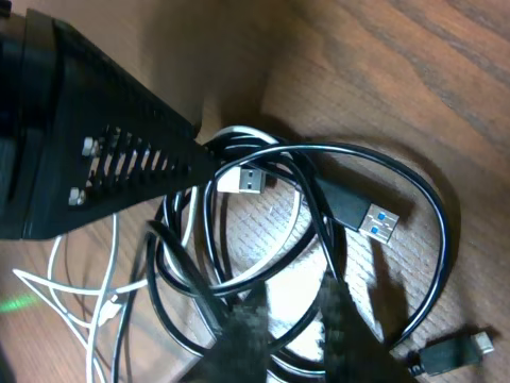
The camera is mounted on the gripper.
<question>How far is the small black plug located at x=454, y=349 from my fingertips? No need to be exact.</question>
<answer>about 8 centimetres</answer>
<question>Is the blue-tipped USB plug located at x=369, y=217 beyond where the jaws end up after a 2 centimetres advance along their pointing direction? (Y/N)</question>
<answer>Y</answer>
<question>To get my fingers lined up with the blue-tipped USB plug located at x=369, y=217, which way and how far do I move sideways? No need to be exact.</question>
<answer>right 3 centimetres</answer>
